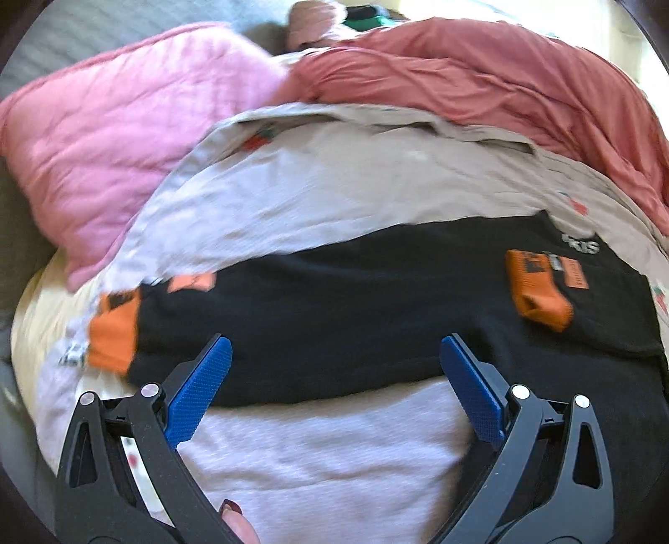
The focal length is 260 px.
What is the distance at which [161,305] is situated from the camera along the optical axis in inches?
6.89

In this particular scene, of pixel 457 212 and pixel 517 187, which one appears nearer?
pixel 457 212

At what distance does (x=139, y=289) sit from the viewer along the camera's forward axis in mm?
181

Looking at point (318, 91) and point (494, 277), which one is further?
point (318, 91)

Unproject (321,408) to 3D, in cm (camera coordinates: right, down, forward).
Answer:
(-0.8, 9.1, 14.9)

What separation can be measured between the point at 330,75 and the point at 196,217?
466 mm

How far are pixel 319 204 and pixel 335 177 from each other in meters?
0.058

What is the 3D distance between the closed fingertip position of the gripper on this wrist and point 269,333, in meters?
0.066

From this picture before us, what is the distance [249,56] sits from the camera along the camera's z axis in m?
0.426

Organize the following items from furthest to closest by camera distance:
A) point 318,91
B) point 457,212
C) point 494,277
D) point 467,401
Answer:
point 318,91 > point 457,212 > point 494,277 > point 467,401

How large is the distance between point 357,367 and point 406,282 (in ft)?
0.268

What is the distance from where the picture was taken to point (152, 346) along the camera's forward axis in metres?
0.153

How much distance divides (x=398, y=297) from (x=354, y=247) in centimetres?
6.3

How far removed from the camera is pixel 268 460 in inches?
4.84

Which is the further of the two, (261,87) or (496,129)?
(261,87)

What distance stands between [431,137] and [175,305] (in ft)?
1.504

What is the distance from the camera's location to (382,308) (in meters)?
0.191

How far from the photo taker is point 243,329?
0.581 feet

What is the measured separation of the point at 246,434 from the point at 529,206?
1.359ft

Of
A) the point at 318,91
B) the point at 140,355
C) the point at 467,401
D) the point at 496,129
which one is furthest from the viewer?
the point at 318,91

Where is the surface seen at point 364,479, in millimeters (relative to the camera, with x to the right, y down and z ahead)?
(18, 128, 116)

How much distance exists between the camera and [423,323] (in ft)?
0.586

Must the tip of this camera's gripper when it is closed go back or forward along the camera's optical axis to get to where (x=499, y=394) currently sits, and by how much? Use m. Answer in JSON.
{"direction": "back", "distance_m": 0.067}

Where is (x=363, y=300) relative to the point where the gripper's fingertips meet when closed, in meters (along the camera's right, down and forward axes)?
(0.023, -0.010, 0.065)

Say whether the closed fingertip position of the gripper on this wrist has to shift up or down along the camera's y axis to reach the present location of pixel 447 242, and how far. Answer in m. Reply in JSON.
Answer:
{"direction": "up", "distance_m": 0.059}

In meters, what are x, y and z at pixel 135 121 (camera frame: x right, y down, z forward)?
(-0.317, -0.234, 0.269)

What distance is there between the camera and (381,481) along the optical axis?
0.371ft
